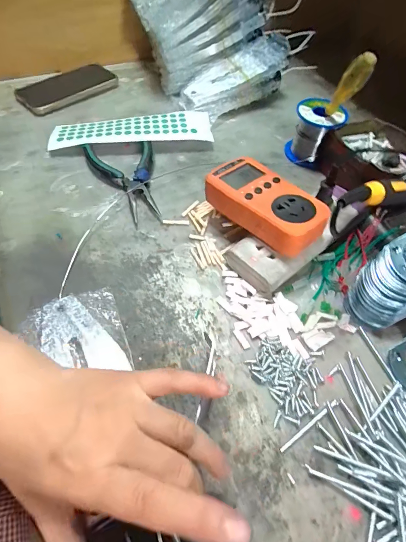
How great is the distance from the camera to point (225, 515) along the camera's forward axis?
0.135 meters

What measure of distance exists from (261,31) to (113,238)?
1.458 ft

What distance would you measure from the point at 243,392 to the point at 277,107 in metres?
0.465

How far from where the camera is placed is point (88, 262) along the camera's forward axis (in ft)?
1.100

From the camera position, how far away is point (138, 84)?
0.552m

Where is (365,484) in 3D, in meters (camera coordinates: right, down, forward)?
(0.116, 0.153, 0.229)

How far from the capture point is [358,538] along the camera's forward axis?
218 mm

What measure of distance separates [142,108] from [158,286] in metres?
0.339

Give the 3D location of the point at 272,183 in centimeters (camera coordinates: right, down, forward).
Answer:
(7.3, -9.1, 33.3)

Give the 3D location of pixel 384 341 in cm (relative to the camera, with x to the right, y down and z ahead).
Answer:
(17.4, 6.7, 30.6)

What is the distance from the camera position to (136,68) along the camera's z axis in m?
0.575

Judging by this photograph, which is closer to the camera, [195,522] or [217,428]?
[195,522]

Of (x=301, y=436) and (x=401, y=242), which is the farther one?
(x=401, y=242)

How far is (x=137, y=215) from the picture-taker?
1.223 ft

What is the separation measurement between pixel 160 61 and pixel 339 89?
30.8cm

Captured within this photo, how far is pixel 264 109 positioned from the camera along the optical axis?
1.714 feet

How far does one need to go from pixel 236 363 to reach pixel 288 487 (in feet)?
0.316

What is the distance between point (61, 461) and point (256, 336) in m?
0.185

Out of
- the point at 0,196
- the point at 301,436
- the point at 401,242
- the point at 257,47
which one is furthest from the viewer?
the point at 257,47

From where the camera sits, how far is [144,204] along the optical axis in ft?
1.256

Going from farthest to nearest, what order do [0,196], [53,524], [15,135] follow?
[15,135], [0,196], [53,524]

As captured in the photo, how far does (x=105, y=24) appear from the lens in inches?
22.26

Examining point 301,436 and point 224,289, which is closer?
point 301,436
